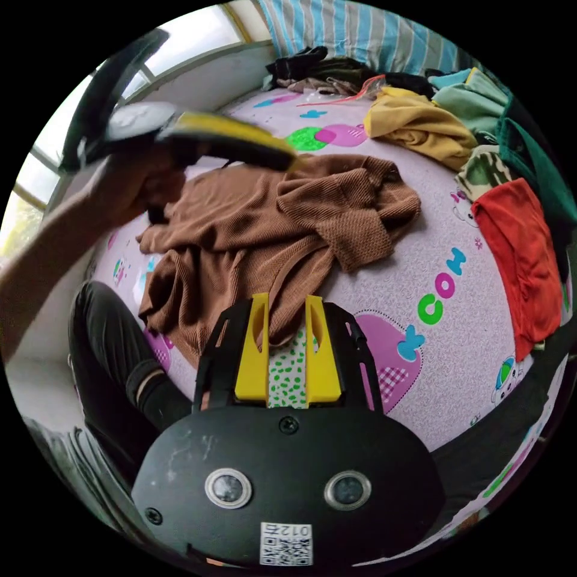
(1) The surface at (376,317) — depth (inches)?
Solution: 8.6 inches
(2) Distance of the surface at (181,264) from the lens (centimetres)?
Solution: 26.3 centimetres
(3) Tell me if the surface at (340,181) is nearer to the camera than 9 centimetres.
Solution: no
